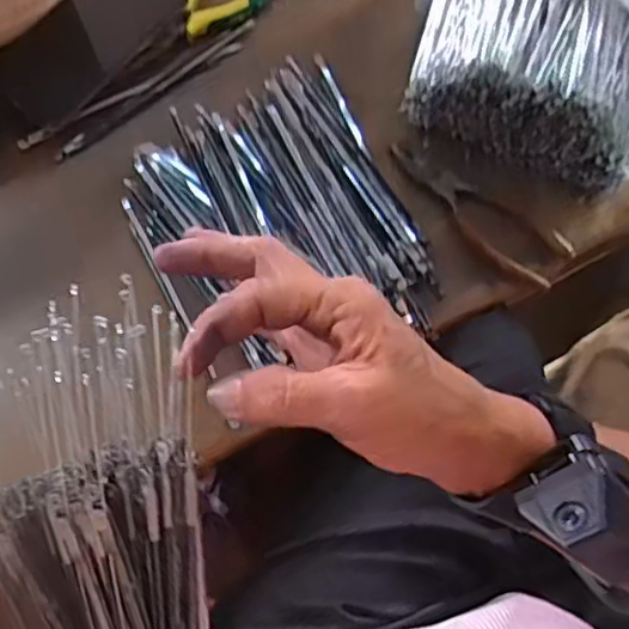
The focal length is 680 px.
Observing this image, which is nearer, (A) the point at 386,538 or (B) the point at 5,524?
(B) the point at 5,524

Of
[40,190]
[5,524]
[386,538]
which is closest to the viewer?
[5,524]

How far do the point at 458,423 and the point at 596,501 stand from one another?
0.174 ft

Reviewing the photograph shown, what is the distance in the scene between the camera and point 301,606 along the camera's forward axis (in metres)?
0.434

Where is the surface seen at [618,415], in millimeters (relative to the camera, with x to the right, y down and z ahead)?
(302, 109, 740)

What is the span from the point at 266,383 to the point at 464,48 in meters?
0.341

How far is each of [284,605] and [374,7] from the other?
1.597 feet

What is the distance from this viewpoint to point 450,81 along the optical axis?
51.8 centimetres

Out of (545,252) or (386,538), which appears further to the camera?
(545,252)

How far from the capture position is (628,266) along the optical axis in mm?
1282

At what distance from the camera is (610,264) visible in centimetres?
130.7

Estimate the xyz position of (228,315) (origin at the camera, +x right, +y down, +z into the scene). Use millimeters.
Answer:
(-34, 1, 262)

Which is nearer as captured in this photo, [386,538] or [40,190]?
[386,538]

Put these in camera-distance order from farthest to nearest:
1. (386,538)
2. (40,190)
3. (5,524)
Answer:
(40,190)
(386,538)
(5,524)

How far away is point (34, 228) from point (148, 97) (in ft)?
0.454

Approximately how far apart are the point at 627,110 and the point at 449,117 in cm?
12.3

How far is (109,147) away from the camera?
53.1 cm

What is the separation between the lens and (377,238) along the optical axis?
0.514 metres

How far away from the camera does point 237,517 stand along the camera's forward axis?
109.2 cm

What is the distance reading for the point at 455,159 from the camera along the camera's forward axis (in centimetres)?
57.9

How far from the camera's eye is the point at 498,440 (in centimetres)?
28.1

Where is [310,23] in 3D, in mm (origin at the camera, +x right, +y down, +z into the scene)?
(-9, -230, 593)

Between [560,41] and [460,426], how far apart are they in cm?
34.7
